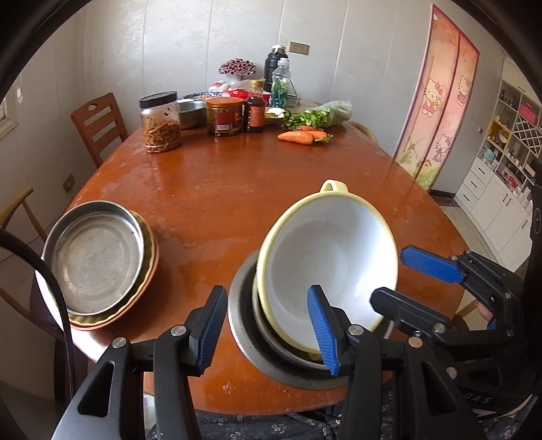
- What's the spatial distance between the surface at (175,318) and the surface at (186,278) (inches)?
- 1.9 inches
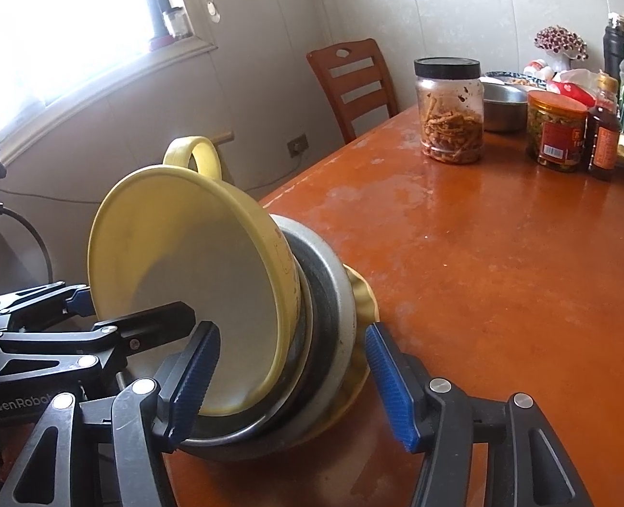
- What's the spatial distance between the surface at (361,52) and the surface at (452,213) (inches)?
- 43.0 inches
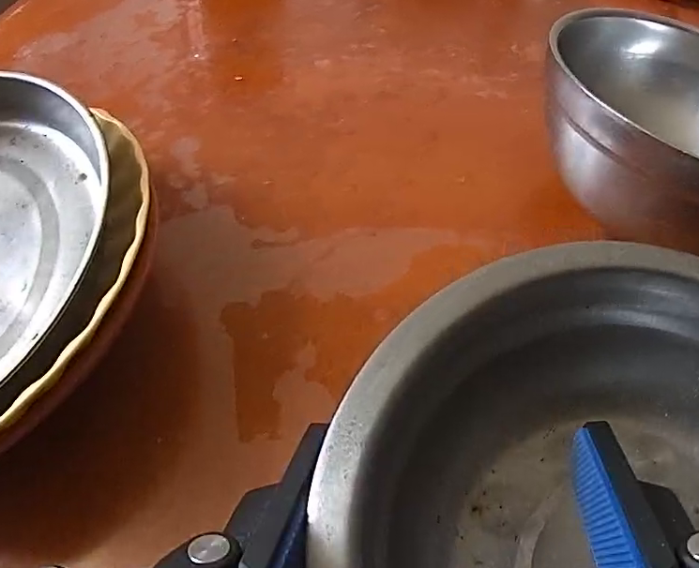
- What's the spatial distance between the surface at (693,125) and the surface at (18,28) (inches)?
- 17.1 inches
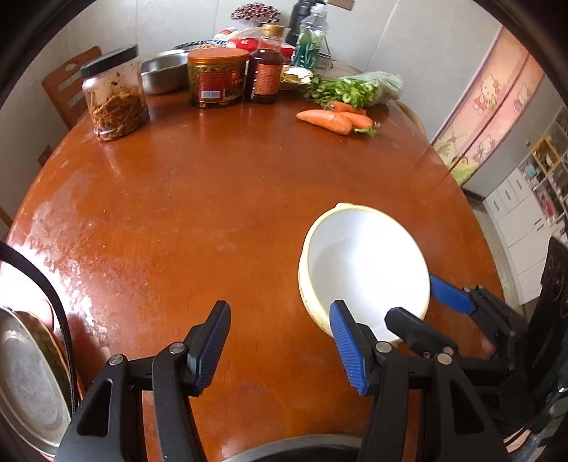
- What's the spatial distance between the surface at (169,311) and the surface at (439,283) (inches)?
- 8.7 inches
